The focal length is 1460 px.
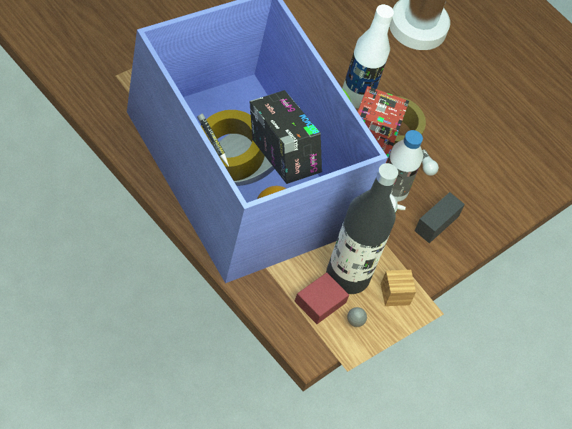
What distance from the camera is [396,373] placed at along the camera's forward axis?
3331 mm

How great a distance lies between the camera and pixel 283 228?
2333mm

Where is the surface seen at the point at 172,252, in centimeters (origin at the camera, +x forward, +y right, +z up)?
(341.1, -26.6, -9.0)

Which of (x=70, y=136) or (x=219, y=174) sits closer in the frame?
(x=219, y=174)

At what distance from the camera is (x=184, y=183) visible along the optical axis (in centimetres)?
240.8

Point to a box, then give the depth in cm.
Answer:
(321, 298), 237.4 cm

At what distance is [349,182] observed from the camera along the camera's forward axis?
2317mm

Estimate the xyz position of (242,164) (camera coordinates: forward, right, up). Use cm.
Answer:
(237.6, -7.2, 8.1)

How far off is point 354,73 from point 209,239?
426mm

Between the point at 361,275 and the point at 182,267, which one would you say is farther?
the point at 182,267

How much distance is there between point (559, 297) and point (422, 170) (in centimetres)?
106.0

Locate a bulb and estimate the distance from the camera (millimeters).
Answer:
(429,164), 2567 millimeters

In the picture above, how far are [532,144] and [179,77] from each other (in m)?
0.659

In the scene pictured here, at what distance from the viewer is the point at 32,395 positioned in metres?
3.150

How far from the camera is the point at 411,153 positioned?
244.3 centimetres

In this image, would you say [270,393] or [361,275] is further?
[270,393]

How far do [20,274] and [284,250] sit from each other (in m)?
1.093

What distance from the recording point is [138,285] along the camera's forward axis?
10.979 ft

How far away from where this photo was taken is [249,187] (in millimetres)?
2503
